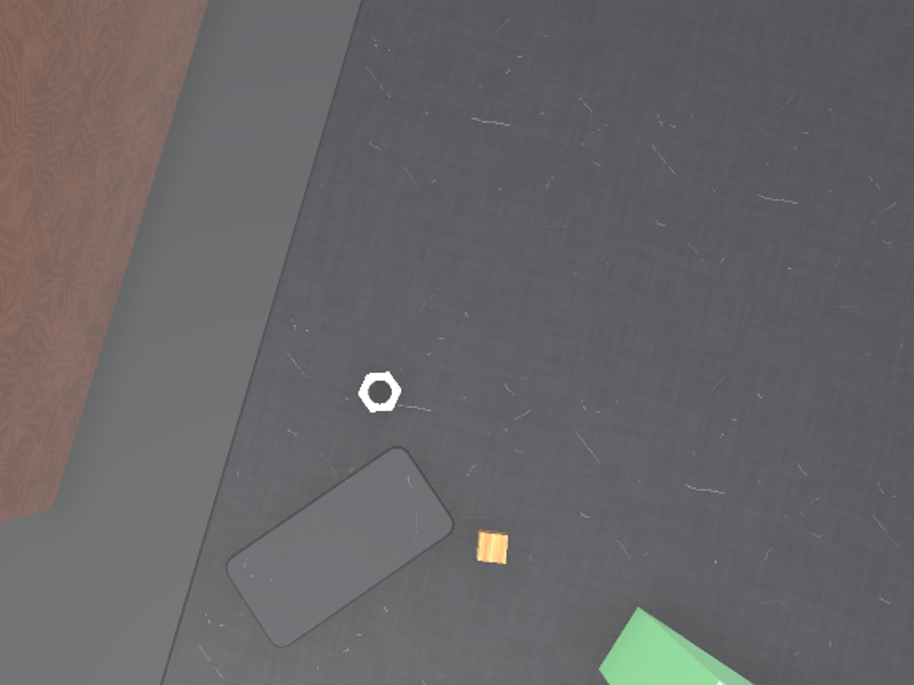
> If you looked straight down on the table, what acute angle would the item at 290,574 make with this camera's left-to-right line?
34°
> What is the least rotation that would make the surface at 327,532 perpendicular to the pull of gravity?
0°
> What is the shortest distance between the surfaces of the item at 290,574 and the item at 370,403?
2.5 cm
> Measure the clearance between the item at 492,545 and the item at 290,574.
1.7 cm
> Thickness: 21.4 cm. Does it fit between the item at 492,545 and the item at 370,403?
no
